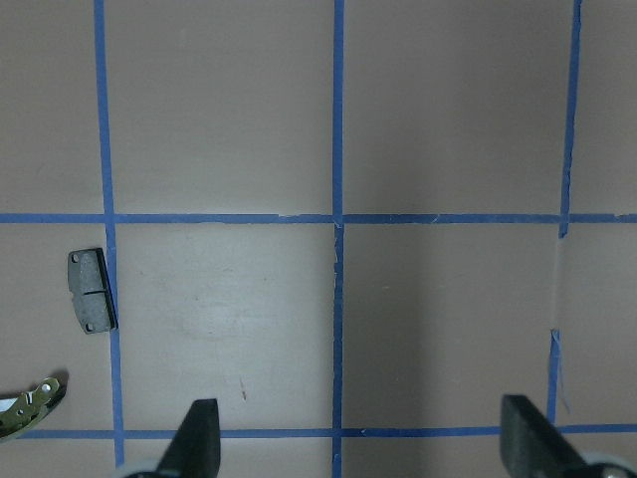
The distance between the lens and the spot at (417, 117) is 47.6 cm.
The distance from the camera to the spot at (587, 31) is 47.0 cm.
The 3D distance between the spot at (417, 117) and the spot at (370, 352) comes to 25.5 cm.
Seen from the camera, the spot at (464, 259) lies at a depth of 49.4 cm.
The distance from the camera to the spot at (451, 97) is 47.4 cm.
